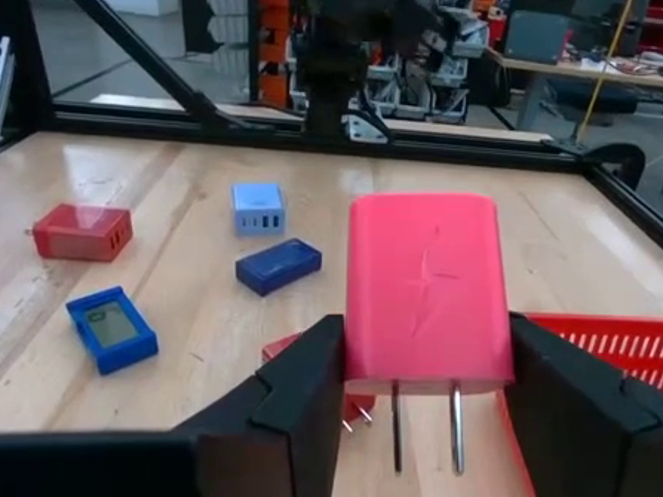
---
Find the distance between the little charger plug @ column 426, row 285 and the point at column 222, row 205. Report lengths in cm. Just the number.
42.5
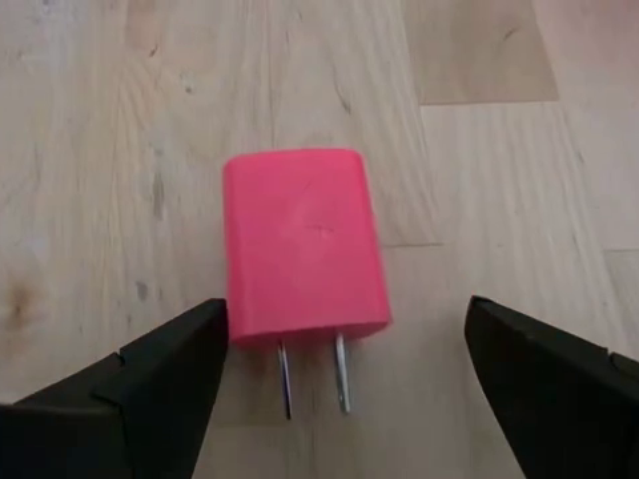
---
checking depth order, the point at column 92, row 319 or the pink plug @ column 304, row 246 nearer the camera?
pink plug @ column 304, row 246
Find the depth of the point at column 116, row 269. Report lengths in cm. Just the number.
11.3
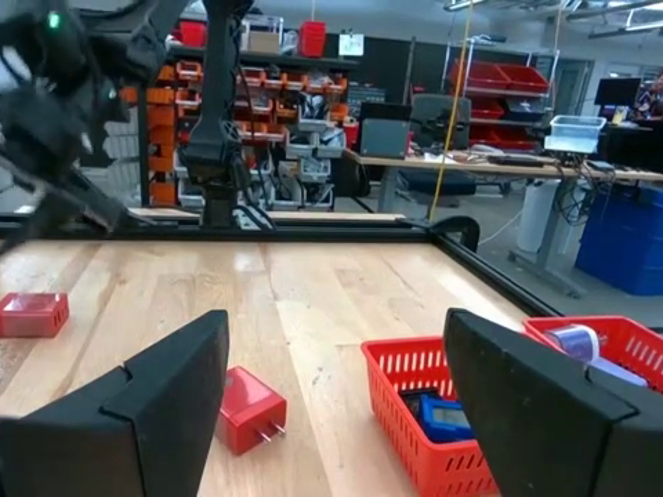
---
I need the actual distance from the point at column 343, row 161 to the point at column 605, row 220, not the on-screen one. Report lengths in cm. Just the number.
185.1
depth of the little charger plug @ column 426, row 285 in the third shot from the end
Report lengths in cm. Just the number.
9.0
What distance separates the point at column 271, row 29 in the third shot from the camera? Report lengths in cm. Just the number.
226.1
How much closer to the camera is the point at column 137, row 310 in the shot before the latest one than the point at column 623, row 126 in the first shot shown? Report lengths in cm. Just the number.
359.5
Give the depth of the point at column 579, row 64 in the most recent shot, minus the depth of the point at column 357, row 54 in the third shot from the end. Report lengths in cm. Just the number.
408.0
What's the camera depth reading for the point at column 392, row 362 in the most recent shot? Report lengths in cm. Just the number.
35.9
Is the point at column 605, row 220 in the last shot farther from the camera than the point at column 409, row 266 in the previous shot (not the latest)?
Yes
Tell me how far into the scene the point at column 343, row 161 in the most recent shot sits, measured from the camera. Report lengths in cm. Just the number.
241.7
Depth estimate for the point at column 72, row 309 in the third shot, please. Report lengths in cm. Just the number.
45.9
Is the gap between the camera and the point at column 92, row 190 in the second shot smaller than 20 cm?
Yes
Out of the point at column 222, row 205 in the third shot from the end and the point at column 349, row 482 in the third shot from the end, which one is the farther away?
point at column 222, row 205 in the third shot from the end
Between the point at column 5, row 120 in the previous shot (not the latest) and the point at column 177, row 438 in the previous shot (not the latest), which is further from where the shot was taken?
point at column 5, row 120 in the previous shot (not the latest)
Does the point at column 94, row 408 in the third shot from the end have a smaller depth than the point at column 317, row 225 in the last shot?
Yes
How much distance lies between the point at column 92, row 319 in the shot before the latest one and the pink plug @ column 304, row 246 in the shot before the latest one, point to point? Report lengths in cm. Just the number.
6.2
